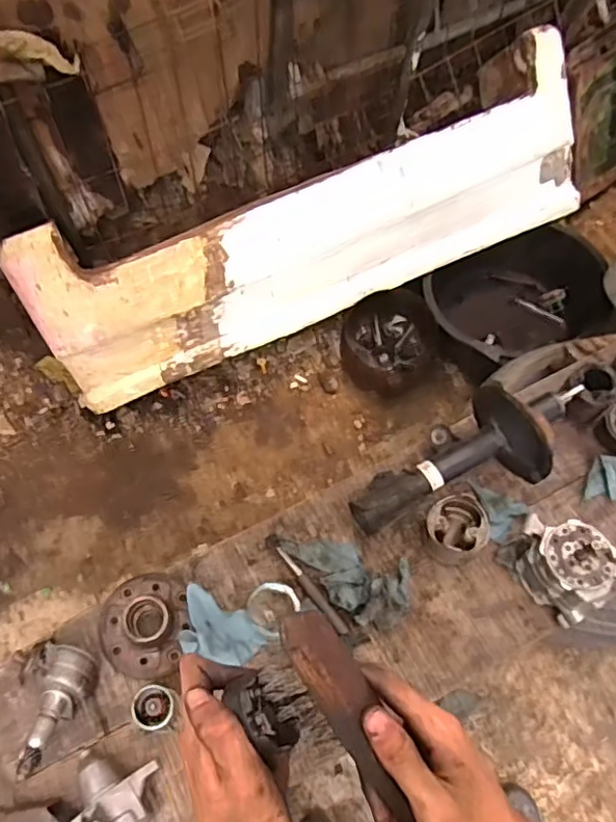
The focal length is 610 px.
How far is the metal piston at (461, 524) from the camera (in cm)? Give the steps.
Edge pixels: (457, 493), (457, 563)
True size ~ 10.5 cm
Size in pixels = 563 - 493 = 70 px
Distance from the camera = focal length * true size / size in pixels = 610 * 10.5 / 70 = 91.5 cm
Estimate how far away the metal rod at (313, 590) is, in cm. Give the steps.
Edge pixels: (275, 548), (349, 635)
True size ~ 16.6 cm
Size in pixels = sqrt((349 - 275)**2 + (635 - 548)**2) = 114 px
Distance from the camera = focal length * true size / size in pixels = 610 * 16.6 / 114 = 88.8 cm
